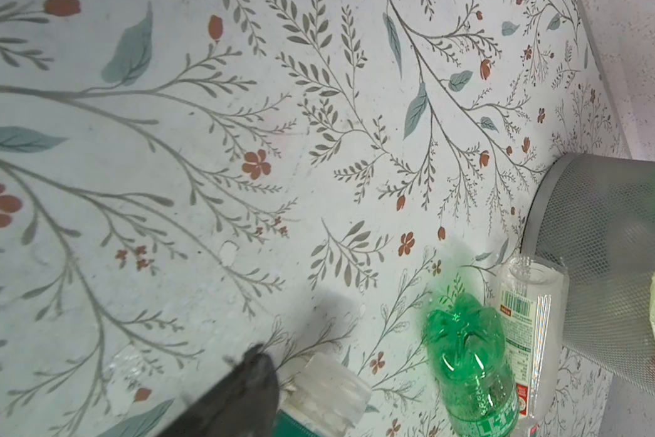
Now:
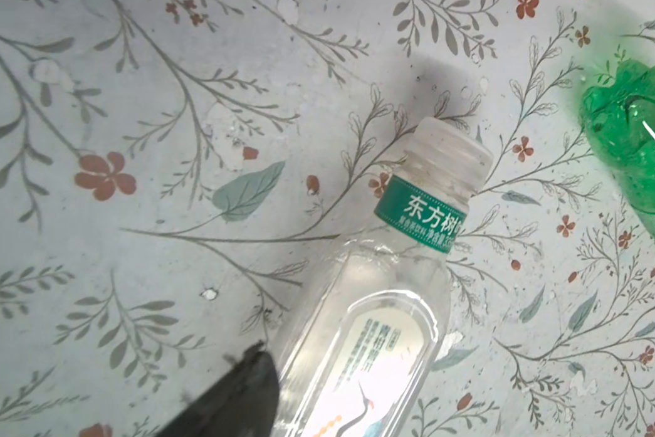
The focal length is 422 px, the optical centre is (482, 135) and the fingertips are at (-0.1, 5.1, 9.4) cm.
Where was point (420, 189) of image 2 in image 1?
[313, 433]
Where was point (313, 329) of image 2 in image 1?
out of view
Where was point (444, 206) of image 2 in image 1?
out of view
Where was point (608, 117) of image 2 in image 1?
[449, 343]
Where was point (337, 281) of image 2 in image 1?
out of view
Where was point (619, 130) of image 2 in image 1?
[456, 356]
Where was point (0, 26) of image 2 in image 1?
out of view
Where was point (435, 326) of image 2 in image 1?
out of view
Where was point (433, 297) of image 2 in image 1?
out of view
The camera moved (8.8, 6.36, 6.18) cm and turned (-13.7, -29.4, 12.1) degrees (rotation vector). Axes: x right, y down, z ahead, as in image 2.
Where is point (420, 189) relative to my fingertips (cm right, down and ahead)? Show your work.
Match in image 1: (313, 433)
Lens distortion: small
Corrected for the turn = (313, 433) rotated by (13.7, 29.4, -12.1) degrees = (590, 297)
Disparity in x = 590 − 420 = 170 px
Pixels from centre = 590 − 482 = 108 px
Depth = (focal length × move right − pixels from centre × move ahead) ÷ disparity = (422 × 8.8 − 108 × 6.18) ÷ 170 = (3713.6 − 667.44) ÷ 170 = 3046.16 ÷ 170 = 17.9 cm
Right of the camera = (x − centre x) × depth ÷ focal length = (420 − 482) × 17.9 ÷ 422 = -2.6 cm
Down from the camera = (y − centre y) × depth ÷ focal length = (189 − 135) × 17.9 ÷ 422 = 2.3 cm
From the fingertips = (right, down, depth) − fingertips = (-2.6, 2.3, 17.9) − (-0.1, 5.1, 9.4) = (-2.5, -2.8, 8.5) cm
Would the fingertips close on that exact spot? no
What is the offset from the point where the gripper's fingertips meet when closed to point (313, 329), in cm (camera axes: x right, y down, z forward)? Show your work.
Match in image 1: out of view, so can't triangulate
Depth by eye ≈ 16.1 cm
Right of the camera ≈ -6.4 cm
Down from the camera ≈ 6.9 cm
From the fingertips = (right, down, depth) − fingertips = (-6.4, 6.9, 16.1) − (-0.1, 5.1, 9.4) = (-6.3, 1.8, 6.7) cm
Would the fingertips close on that exact spot? no
